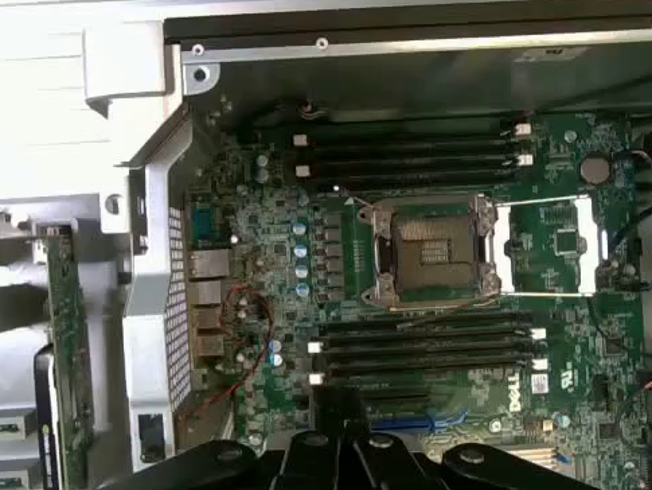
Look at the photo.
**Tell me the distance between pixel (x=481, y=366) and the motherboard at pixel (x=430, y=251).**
About 8.7 centimetres.

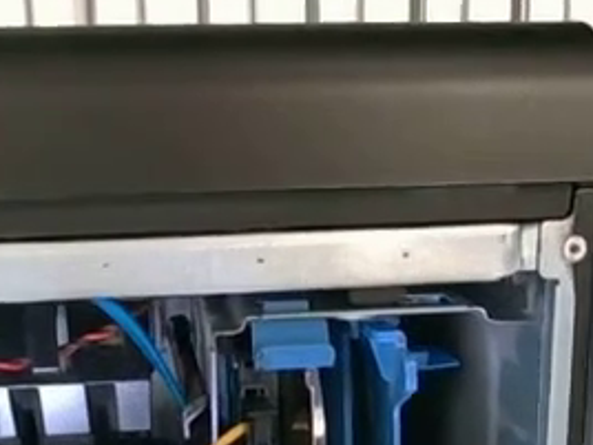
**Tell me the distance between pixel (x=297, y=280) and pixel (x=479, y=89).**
About 4.9 centimetres.

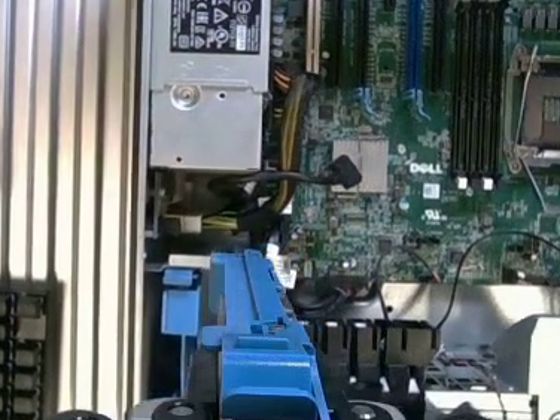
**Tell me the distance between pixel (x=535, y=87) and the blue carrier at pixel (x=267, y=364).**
About 45.1 centimetres.

